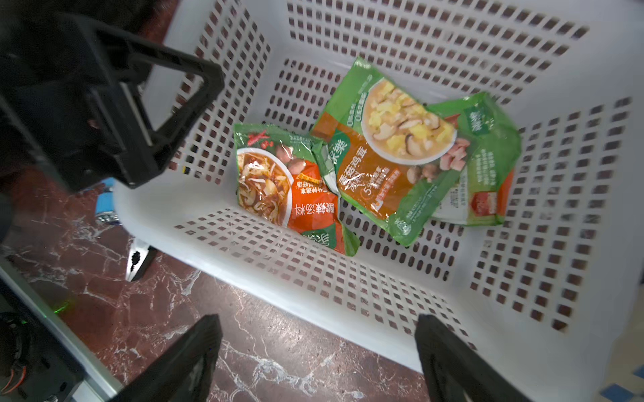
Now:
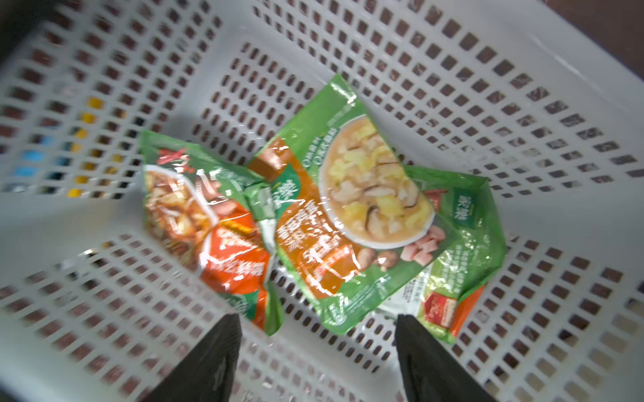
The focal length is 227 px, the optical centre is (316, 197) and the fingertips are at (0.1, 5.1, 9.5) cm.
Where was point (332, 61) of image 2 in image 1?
[351, 48]
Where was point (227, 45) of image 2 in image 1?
[275, 63]
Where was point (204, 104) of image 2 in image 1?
[265, 106]
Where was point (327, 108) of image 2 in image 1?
[355, 82]
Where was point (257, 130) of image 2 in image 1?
[306, 113]
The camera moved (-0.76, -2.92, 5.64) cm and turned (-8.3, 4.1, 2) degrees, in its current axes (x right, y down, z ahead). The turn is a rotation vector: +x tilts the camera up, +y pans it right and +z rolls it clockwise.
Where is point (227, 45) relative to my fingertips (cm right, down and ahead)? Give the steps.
Same point in image 1: (275, 63)
Lens distortion: small, but non-square pixels can throw off triangulation
Depth by eye: about 19.5 cm
Right of the camera: about -7.7 cm
Down from the camera: about -12.3 cm
From the fingertips = (right, down, depth) - fingertips = (-7.7, -12.3, 19.5) - (0.1, 5.1, 9.5) = (-7.8, -17.4, 10.0) cm
Between the fingers? no
